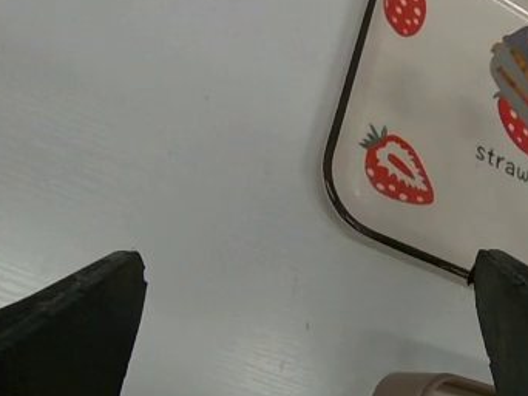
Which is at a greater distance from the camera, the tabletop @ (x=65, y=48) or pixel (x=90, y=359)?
the tabletop @ (x=65, y=48)
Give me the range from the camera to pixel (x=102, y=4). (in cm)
38.1 centimetres
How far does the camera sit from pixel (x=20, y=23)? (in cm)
36.2 centimetres
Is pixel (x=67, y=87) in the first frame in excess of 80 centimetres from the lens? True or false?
false
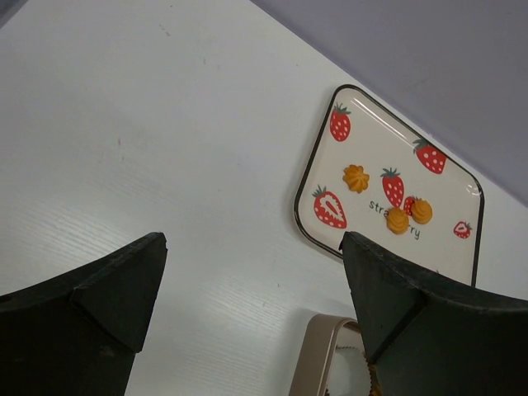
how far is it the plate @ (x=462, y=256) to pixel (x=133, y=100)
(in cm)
55.4 centimetres
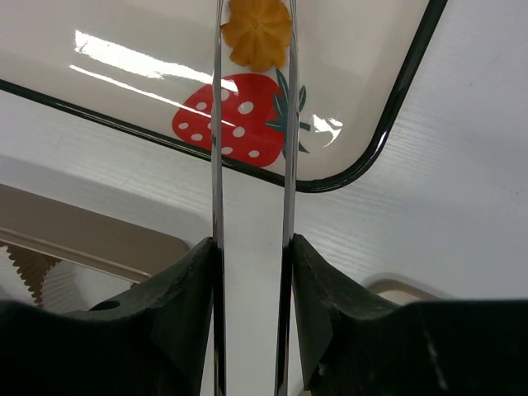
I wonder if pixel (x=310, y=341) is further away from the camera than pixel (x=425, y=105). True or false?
false
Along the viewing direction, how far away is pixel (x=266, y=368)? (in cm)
26.6 centimetres
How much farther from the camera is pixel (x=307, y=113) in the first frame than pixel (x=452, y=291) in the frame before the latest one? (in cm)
33.1 centimetres
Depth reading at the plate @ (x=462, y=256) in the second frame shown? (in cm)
54.1 centimetres
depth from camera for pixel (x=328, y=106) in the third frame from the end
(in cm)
41.6 centimetres
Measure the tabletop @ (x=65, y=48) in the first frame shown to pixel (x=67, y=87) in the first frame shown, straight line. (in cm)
2.4 centimetres
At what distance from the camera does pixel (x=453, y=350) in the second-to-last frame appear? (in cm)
6.4 centimetres
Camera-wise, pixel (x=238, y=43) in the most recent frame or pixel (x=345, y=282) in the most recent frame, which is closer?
pixel (x=345, y=282) in the most recent frame
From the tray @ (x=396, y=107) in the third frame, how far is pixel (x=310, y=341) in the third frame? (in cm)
15.6 centimetres
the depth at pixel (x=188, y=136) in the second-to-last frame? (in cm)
38.2 centimetres
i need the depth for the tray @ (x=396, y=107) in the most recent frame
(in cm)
19.0 centimetres
